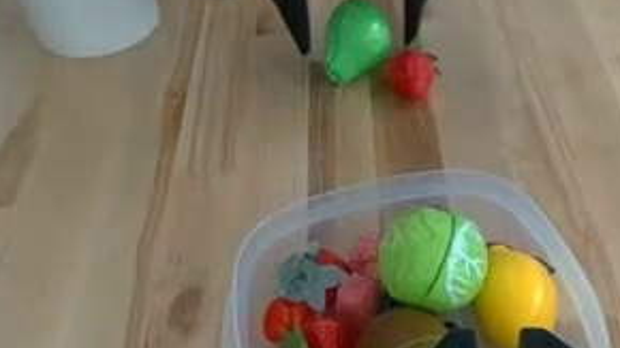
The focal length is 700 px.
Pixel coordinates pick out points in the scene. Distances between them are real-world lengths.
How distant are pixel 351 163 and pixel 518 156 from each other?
0.379 feet

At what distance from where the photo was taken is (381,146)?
1.611 ft

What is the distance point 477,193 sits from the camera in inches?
16.75

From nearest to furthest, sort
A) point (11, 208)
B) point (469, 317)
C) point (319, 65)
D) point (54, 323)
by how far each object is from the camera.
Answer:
point (469, 317)
point (54, 323)
point (11, 208)
point (319, 65)

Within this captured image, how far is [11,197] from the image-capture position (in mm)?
497

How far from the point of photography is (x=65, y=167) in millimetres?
515

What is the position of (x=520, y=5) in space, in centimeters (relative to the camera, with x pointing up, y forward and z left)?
(14.9, 60.4, -18.6)

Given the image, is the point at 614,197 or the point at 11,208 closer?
the point at 614,197

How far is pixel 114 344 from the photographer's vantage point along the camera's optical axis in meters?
0.397

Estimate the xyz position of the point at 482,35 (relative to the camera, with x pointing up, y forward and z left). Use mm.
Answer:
(117, 577, -145)

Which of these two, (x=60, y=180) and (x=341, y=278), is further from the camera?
(x=60, y=180)

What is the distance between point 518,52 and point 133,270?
337 millimetres

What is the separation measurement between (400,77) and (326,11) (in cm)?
14.2

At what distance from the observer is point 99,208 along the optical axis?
0.480 m

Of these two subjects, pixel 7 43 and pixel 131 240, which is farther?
pixel 7 43

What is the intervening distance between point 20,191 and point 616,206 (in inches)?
15.55

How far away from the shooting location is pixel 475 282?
328 mm

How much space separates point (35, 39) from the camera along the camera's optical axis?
2.097ft

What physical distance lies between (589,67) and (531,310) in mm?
277

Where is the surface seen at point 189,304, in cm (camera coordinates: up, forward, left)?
(-7.6, 41.1, 6.8)

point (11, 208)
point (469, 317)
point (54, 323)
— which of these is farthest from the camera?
point (11, 208)

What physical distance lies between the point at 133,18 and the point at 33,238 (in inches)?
8.68

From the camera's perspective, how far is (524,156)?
46.6cm
